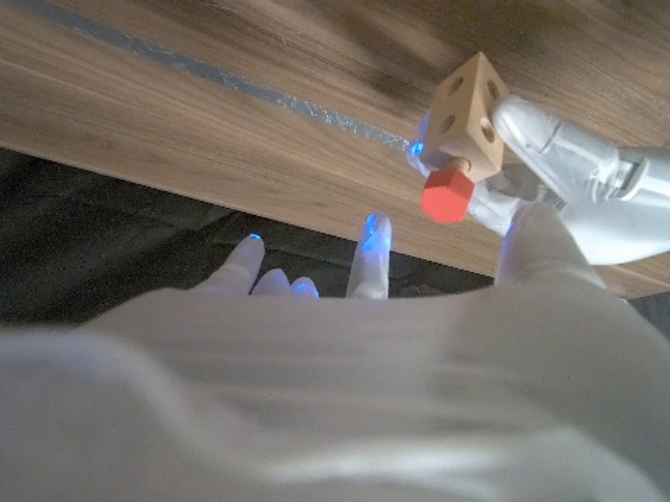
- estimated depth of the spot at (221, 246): 534 mm
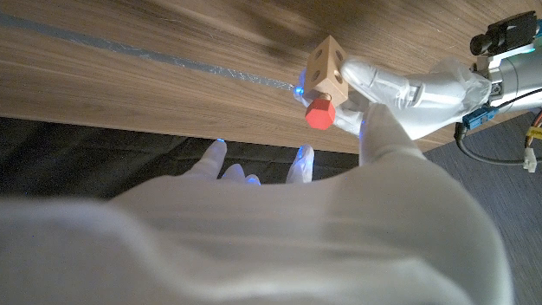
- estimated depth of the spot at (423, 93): 193 mm
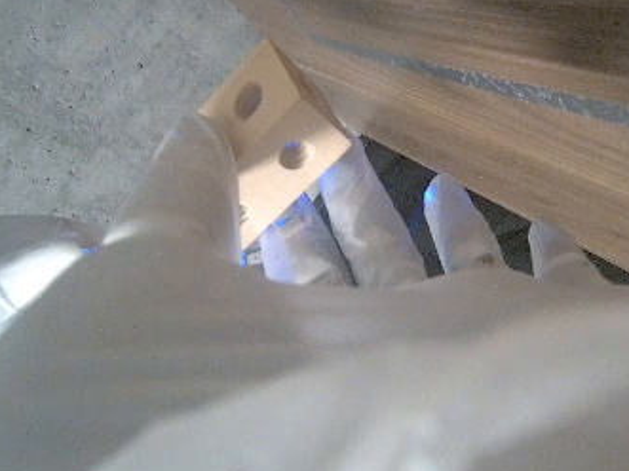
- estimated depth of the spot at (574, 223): 389 mm
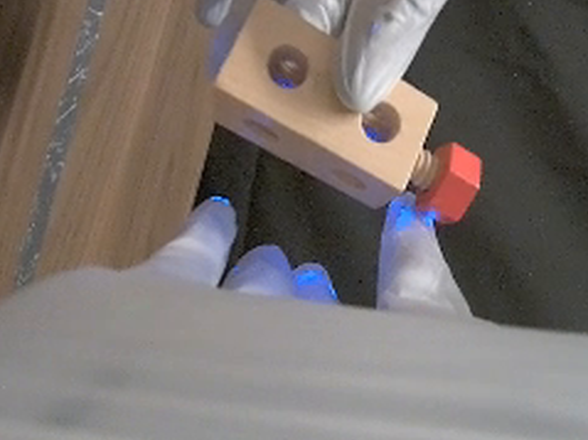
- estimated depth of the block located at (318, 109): 164 mm
